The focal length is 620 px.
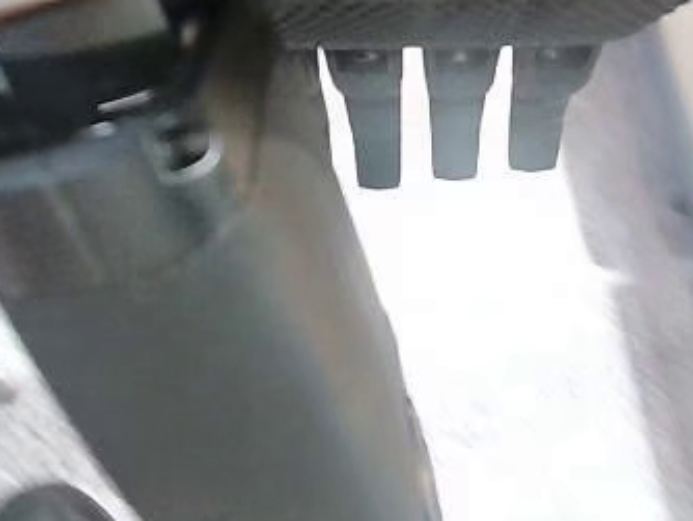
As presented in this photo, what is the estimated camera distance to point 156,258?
57 mm

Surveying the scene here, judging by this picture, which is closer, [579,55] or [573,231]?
[579,55]

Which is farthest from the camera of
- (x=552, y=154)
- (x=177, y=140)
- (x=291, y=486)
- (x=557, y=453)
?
(x=557, y=453)

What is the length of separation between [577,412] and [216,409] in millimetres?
613

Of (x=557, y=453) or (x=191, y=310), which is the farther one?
(x=557, y=453)

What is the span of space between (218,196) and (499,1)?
3.5 cm

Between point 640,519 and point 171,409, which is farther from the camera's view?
point 640,519

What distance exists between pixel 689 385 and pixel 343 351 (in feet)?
2.390

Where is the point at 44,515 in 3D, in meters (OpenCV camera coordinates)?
(-0.209, 0.178, 0.475)

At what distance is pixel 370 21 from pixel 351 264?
2.8 cm

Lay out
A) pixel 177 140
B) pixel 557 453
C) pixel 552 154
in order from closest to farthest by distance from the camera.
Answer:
pixel 177 140
pixel 552 154
pixel 557 453

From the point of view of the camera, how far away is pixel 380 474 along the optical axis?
8.1 centimetres

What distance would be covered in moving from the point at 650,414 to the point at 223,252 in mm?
694

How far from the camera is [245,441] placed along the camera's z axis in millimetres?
72

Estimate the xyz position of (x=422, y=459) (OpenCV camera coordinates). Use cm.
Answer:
(1.1, 2.9, 9.3)

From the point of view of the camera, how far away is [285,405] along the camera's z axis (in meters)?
0.069

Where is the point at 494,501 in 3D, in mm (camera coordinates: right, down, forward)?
(134, 213, 561)

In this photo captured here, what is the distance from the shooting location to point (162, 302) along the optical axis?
0.059 metres

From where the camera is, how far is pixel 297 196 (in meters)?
0.064

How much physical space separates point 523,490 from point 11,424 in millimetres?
427

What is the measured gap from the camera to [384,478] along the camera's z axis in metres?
0.082

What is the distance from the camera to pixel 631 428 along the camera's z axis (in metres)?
0.630

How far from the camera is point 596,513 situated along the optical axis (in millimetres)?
588
